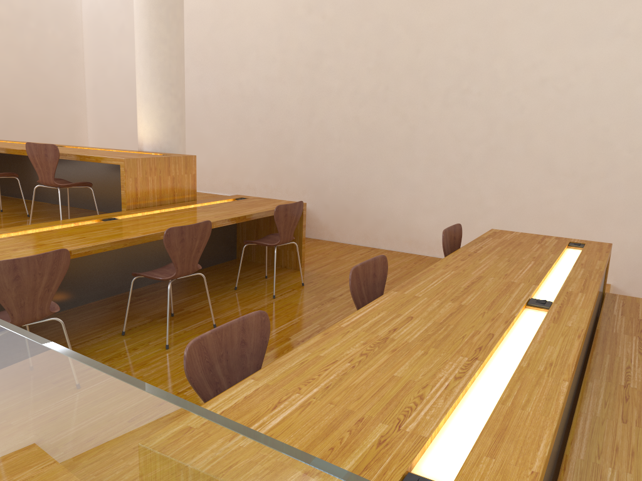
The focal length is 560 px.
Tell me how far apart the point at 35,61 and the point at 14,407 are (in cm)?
697

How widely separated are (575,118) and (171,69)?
3545mm

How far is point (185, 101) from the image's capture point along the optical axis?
22.8ft

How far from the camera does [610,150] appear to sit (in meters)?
4.71

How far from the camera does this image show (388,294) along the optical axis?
2294mm

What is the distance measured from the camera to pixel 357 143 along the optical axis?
587 cm

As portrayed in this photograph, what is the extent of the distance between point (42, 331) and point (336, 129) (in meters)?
3.64

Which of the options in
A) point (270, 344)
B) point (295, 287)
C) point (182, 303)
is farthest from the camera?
point (295, 287)

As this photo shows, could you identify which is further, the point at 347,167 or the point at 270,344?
the point at 347,167

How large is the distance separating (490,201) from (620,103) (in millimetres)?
1344

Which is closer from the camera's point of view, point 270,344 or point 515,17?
point 270,344

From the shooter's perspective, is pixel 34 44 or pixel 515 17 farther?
pixel 34 44

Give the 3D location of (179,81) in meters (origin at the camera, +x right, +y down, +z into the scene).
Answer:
(-1.27, -1.43, 4.98)

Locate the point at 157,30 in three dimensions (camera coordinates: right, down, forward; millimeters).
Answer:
(-1403, -1807, 4777)

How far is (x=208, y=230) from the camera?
3.34 meters

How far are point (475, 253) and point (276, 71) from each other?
3.92 meters

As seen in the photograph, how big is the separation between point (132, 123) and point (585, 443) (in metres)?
6.96

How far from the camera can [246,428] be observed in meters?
0.95

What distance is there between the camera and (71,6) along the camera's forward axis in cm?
746

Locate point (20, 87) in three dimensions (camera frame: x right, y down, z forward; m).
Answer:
(-3.79, -1.92, 7.01)

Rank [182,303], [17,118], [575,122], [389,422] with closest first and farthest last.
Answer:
[389,422], [182,303], [575,122], [17,118]

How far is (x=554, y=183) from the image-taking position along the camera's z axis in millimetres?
4970

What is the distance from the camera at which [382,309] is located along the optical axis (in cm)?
211
